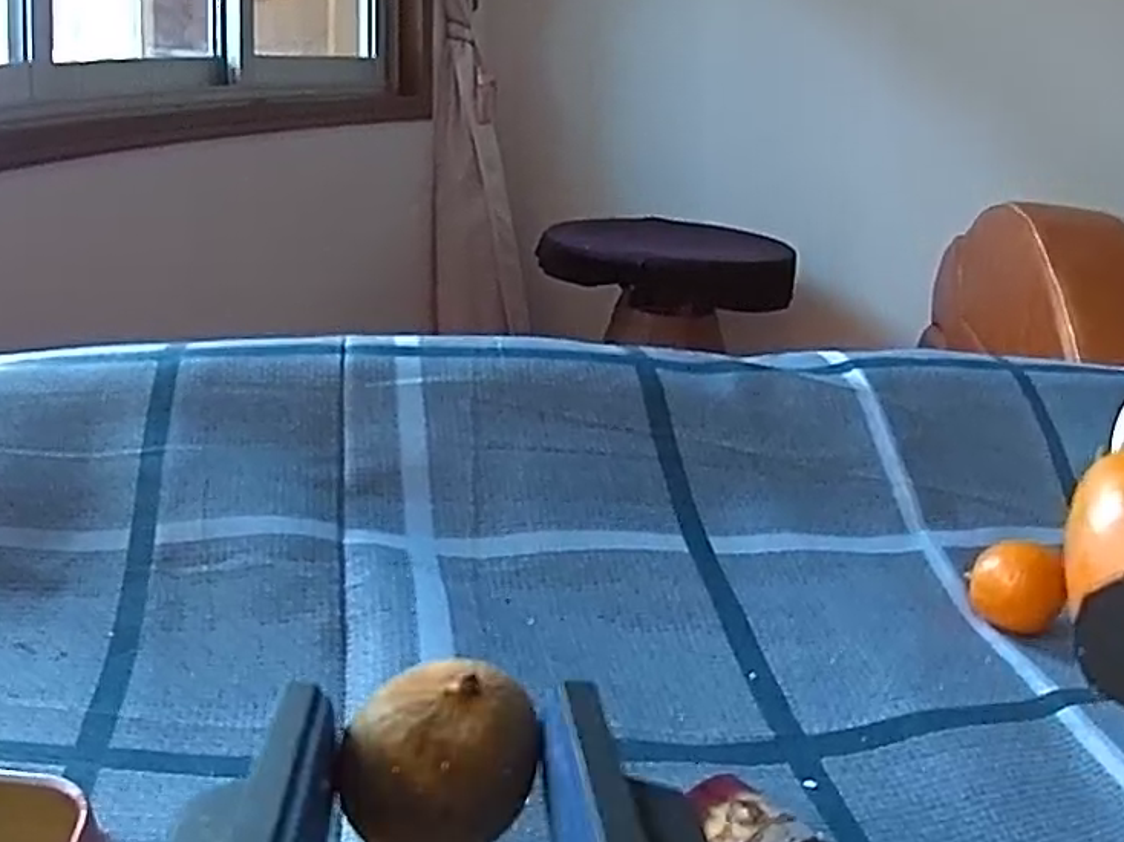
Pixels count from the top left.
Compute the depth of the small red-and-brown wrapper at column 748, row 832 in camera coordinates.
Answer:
Maybe 18.1 cm.
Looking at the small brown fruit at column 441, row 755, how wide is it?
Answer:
Around 2.8 cm, I'd say.
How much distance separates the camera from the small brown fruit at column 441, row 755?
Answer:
It's roughly 11.1 cm from the lens.
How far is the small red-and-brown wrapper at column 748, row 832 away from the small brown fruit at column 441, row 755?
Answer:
Around 10.4 cm.
